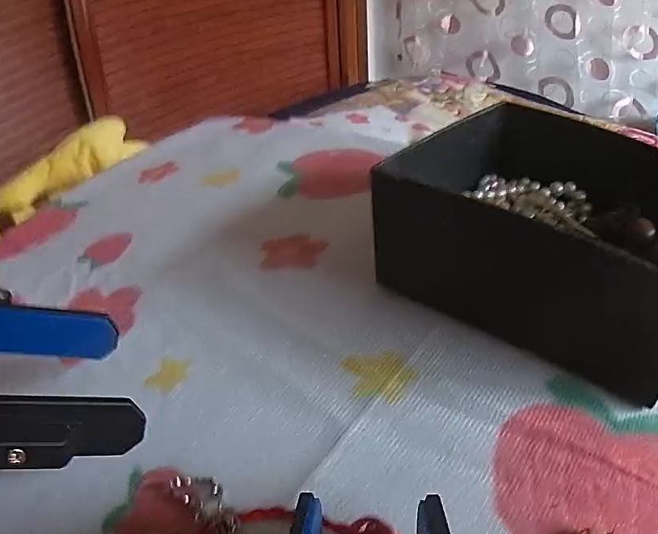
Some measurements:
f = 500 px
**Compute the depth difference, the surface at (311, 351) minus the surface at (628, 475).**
6.0 centimeters.

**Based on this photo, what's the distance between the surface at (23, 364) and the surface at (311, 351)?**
14.1 centimeters.

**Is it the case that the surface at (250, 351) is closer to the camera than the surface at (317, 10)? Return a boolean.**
True

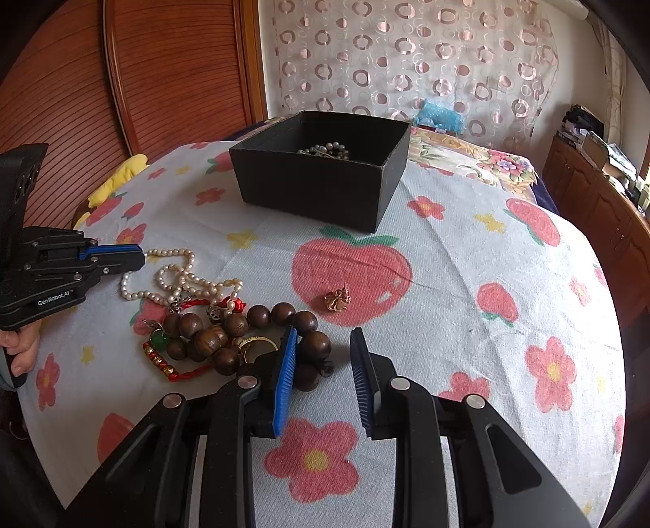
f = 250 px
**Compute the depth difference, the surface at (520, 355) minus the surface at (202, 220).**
-9.6 centimeters.

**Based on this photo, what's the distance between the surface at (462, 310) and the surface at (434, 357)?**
3.8 centimeters.

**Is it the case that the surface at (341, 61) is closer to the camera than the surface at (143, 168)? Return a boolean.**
False

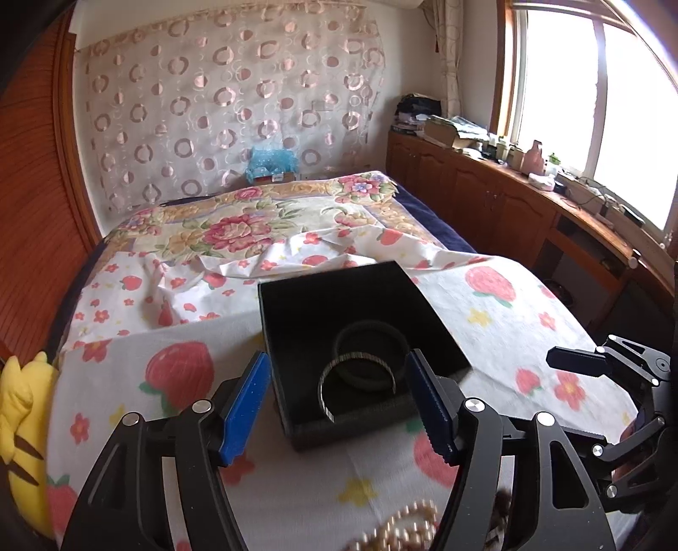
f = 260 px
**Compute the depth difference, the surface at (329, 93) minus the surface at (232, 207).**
44.7 centimeters.

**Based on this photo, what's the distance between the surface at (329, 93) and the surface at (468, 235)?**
139.8 centimeters.

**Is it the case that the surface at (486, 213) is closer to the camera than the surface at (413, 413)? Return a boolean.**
False

